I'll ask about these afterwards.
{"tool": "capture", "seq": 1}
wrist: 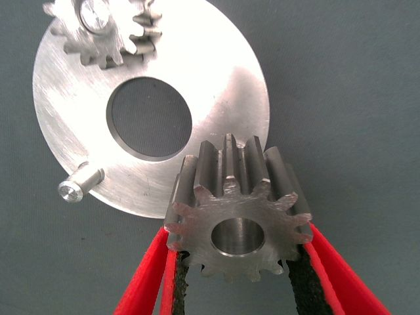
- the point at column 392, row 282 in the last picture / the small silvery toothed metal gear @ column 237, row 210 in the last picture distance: 19.2 centimetres
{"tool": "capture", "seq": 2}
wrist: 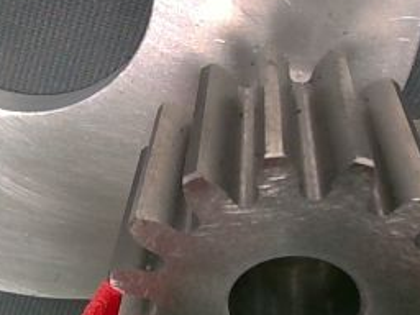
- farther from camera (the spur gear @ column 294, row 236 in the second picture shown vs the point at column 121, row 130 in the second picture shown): The point at column 121, row 130 in the second picture shown
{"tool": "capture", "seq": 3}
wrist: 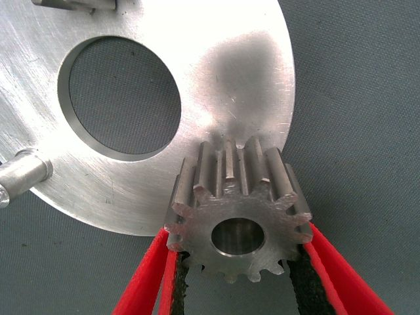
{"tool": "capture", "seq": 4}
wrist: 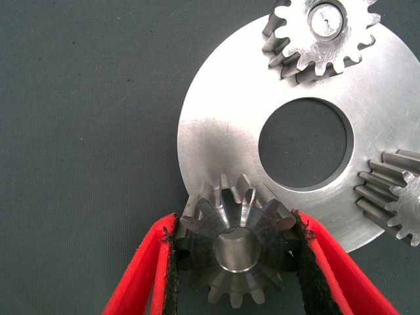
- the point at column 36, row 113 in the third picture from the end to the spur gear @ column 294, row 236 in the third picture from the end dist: 6.1 centimetres
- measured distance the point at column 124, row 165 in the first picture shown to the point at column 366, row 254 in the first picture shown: 17.7 centimetres
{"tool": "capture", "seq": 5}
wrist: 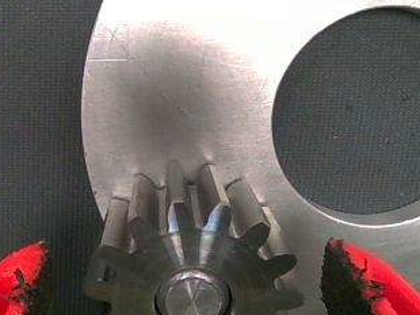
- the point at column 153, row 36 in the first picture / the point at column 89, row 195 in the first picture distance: 11.6 centimetres
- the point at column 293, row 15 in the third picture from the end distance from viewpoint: 8.7 centimetres
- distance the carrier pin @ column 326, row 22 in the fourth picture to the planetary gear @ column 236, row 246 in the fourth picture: 9.4 centimetres
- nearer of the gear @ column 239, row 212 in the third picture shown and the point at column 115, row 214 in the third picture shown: The gear @ column 239, row 212 in the third picture shown
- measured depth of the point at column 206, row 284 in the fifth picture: 10.0 centimetres
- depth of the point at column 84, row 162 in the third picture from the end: 11.2 centimetres
